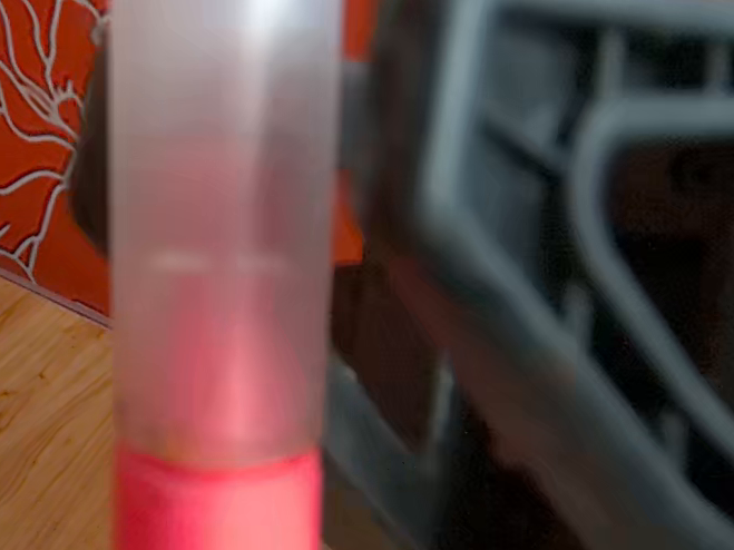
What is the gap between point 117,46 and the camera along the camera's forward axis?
47mm

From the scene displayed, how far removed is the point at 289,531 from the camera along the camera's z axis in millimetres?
49

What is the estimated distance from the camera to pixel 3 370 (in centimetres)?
59.9

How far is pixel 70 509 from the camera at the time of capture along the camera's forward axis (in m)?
0.51
